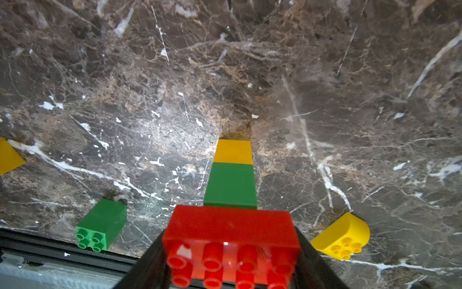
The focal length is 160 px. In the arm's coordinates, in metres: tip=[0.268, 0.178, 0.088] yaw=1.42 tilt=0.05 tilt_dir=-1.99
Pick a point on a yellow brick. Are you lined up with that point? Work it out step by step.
Yellow brick: pixel (233, 151)
Spot straight below the gripper: (231, 236)
Gap right in the image ≈ -0.002 m
Gap up in the image ≈ 0.021 m
Image right, in the arm's axes = (cos(yaw), sin(yaw)) = (cos(1.42), sin(1.42)) = (0.150, 0.989)
Image up, in the arm's axes = (-sin(yaw), cos(yaw)) = (-0.989, 0.150)
Move = gap right · image right + gap up · image up = -0.002 · (0.150, 0.989) + 0.021 · (-0.989, 0.150) = (-0.021, 0.001) m
Goal = tip + move = (0.268, 0.178) + (-0.021, 0.001) = (0.247, 0.179) m
Distance to move = √((-0.021)² + 0.001²) = 0.021 m
Lined up (within 0.02 m)? 0.021 ≥ 0.02, so no
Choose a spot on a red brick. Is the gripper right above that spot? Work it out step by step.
Red brick: pixel (231, 233)
Spot straight below the gripper: (231, 236)
Gap right in the image ≈ 0.000 m
Gap up in the image ≈ 0.018 m
Image right, in the arm's axes = (cos(yaw), sin(yaw)) = (cos(1.42), sin(1.42)) = (0.150, 0.989)
Image up, in the arm's axes = (-sin(yaw), cos(yaw)) = (-0.989, 0.150)
Move = gap right · image right + gap up · image up = 0.000 · (0.150, 0.989) + 0.018 · (-0.989, 0.150) = (-0.018, 0.003) m
Goal = tip + move = (0.268, 0.178) + (-0.018, 0.003) = (0.250, 0.181) m
Distance to move = √((-0.018)² + 0.003²) = 0.018 m
Lined up (within 0.02 m)? 0.018 < 0.02, so yes
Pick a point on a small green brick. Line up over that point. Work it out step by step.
Small green brick: pixel (101, 224)
Spot straight below the gripper: (231, 236)
Gap right in the image ≈ -0.149 m
Gap up in the image ≈ -0.069 m (as if seen from straight overhead; perspective puts the point's pixel above the landing spot)
Image right, in the arm's axes = (cos(yaw), sin(yaw)) = (cos(1.42), sin(1.42)) = (0.150, 0.989)
Image up, in the arm's axes = (-sin(yaw), cos(yaw)) = (-0.989, 0.150)
Move = gap right · image right + gap up · image up = -0.149 · (0.150, 0.989) + (-0.069) · (-0.989, 0.150) = (0.046, -0.158) m
Goal = tip + move = (0.268, 0.178) + (0.046, -0.158) = (0.314, 0.020) m
Distance to move = √(0.046² + (-0.158)²) = 0.165 m
Lined up already (within 0.02 m)? 0.165 ≥ 0.02, so no
